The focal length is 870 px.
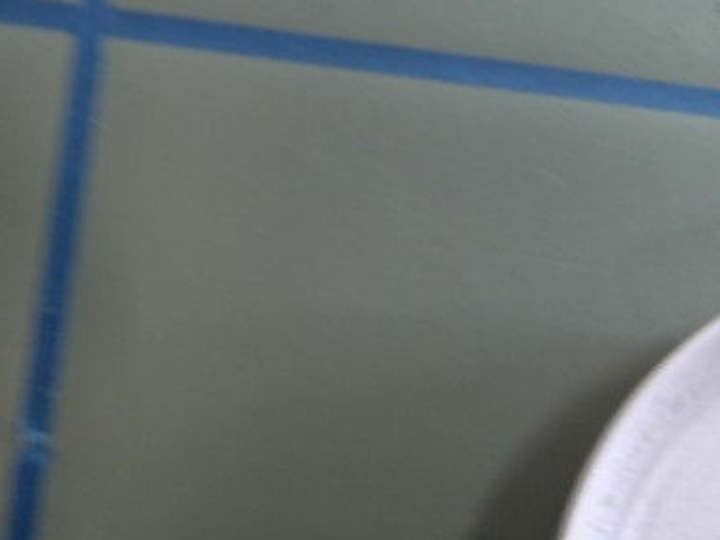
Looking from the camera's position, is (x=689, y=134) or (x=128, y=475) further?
(x=689, y=134)

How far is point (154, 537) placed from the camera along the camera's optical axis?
0.892 ft

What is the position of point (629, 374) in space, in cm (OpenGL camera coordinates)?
(9.0, -3.5, -29.4)

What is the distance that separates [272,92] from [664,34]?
0.134 m

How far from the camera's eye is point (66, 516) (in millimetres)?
269

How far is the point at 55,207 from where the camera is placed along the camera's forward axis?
10.76 inches

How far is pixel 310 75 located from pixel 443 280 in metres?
0.080

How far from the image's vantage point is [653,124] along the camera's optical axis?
0.299 m

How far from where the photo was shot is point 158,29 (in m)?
0.280

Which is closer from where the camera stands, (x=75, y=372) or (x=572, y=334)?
(x=75, y=372)

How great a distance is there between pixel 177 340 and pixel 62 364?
0.120 feet

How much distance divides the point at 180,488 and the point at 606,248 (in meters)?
0.160

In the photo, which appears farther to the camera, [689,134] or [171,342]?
[689,134]

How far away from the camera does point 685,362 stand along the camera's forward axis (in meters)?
0.274

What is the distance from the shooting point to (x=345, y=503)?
280 millimetres

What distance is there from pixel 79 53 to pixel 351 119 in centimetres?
8.9

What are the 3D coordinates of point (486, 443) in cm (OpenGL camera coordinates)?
(4.1, -5.7, -28.7)

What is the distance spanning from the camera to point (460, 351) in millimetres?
287

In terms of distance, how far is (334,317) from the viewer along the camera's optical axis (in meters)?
0.283

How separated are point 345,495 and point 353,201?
96mm

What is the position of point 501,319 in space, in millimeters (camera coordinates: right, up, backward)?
(47, -16, -290)
